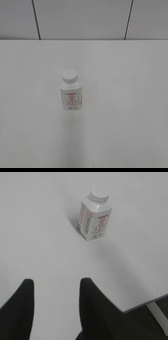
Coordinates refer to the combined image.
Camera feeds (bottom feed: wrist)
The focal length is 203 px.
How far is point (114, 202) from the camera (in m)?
0.56
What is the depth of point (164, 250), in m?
0.45
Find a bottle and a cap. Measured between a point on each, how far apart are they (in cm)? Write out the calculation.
Bottle: at (96, 220), depth ≈ 40.9 cm
Cap: at (99, 196), depth ≈ 38.3 cm
Difference in the image plane ≈ 4.4 cm
Depth difference = 40.9 − 38.3 = 2.6 cm
Total distance = √(difference in the image plane² + depth difference²) = √(4.4² + 2.6²) = 5.1 cm
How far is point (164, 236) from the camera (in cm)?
47.9
